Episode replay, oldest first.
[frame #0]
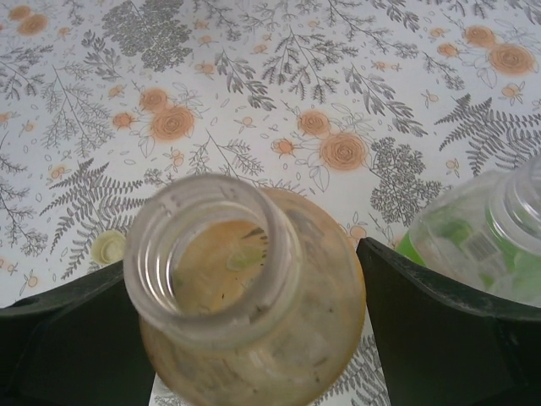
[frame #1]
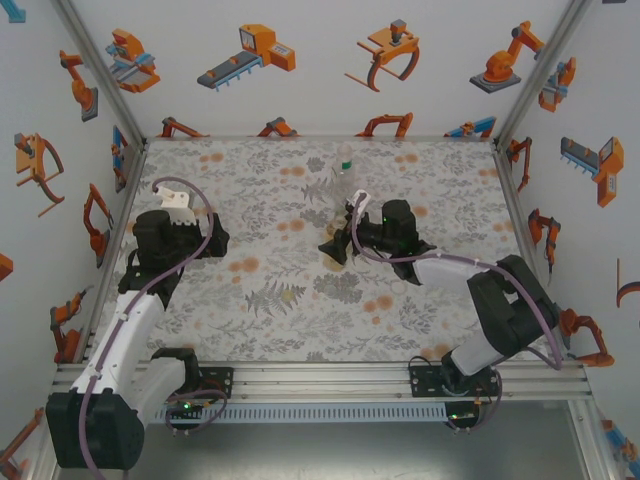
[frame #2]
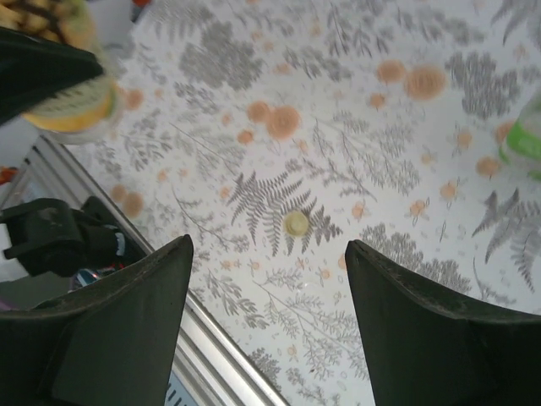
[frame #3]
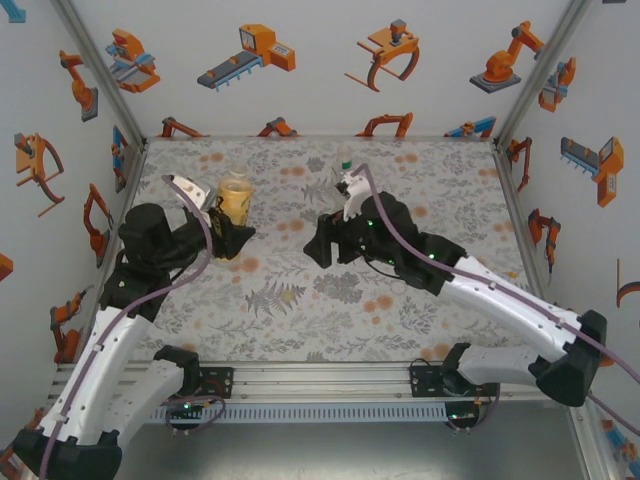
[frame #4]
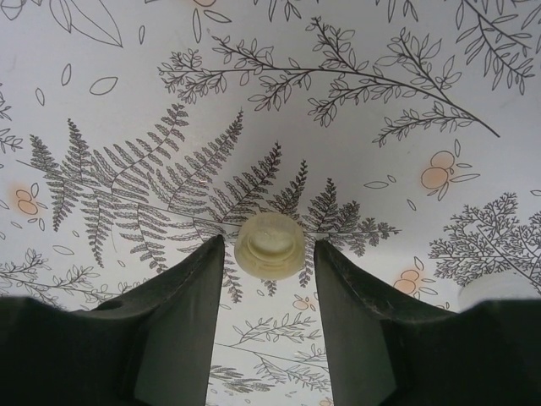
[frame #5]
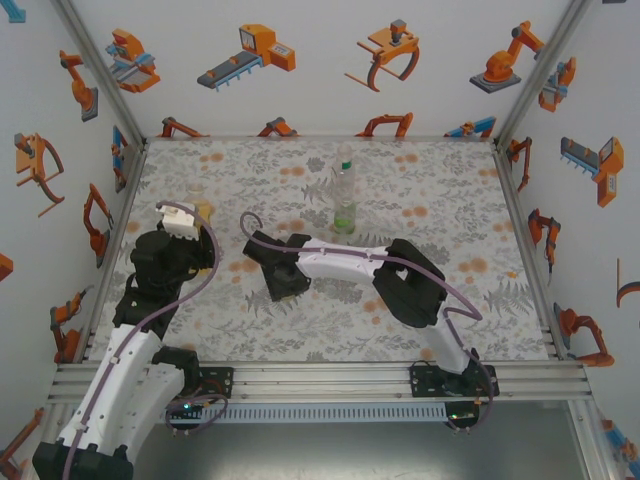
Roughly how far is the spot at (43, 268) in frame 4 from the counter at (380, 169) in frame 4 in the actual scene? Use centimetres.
17.7 centimetres
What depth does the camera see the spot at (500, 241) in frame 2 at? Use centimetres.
31.9 centimetres
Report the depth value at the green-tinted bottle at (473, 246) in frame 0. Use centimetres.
13.5 centimetres
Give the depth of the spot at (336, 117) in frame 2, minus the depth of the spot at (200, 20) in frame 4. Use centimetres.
30.2 centimetres
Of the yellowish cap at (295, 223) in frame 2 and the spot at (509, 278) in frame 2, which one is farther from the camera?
the yellowish cap at (295, 223) in frame 2
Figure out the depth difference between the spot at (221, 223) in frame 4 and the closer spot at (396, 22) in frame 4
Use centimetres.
4.7 centimetres
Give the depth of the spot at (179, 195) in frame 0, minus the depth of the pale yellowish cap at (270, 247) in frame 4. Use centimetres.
-6.7 centimetres
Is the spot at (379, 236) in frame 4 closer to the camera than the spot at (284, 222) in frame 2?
yes
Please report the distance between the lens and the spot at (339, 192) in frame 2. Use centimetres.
39.1 centimetres
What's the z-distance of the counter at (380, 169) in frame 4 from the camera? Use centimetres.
12.9 centimetres
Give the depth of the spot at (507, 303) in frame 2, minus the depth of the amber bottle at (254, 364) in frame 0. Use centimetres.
22.2 centimetres
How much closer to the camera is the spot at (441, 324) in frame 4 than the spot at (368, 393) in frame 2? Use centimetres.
29.8 centimetres
